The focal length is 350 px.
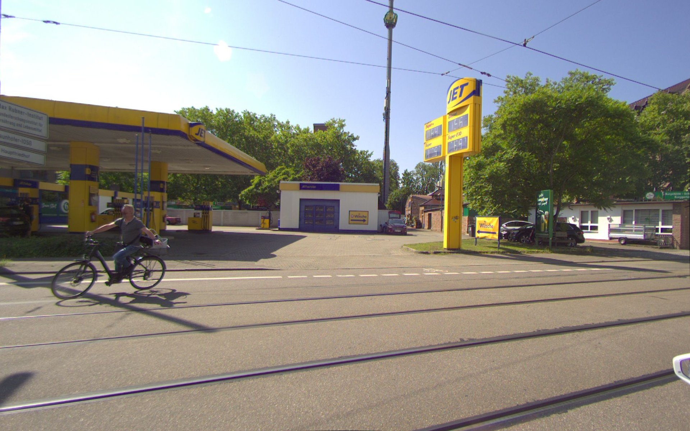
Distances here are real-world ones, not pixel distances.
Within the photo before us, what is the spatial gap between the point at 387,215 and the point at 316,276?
28.8 meters

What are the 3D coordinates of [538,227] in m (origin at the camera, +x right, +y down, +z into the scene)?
(11.00, 0.54, 20.41)

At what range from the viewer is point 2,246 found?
11.4 metres

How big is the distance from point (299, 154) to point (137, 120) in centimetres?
3897

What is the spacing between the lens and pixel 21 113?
34.2 ft

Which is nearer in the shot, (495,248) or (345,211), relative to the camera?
(495,248)

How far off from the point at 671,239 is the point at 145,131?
34.9 metres

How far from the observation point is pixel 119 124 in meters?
14.5

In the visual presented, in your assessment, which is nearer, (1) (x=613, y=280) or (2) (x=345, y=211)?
(1) (x=613, y=280)

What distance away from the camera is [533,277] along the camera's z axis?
992 cm

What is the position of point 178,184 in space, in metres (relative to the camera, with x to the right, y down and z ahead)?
(-26.11, -5.02, 54.46)

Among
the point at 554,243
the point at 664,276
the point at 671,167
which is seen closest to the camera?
the point at 664,276

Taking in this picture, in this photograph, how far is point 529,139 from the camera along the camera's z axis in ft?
82.0

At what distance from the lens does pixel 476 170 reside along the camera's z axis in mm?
22102

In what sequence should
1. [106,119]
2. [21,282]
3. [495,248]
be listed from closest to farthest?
[21,282] → [106,119] → [495,248]

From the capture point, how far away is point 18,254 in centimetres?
1140

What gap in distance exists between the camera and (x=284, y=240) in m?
19.8

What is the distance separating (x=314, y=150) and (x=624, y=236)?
39087 millimetres

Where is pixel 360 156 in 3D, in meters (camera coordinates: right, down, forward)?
(2.07, -9.68, 57.36)

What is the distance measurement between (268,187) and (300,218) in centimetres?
1149

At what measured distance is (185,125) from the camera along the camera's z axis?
15.7 meters

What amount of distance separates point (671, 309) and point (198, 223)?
80.9 ft

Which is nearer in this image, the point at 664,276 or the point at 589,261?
the point at 664,276
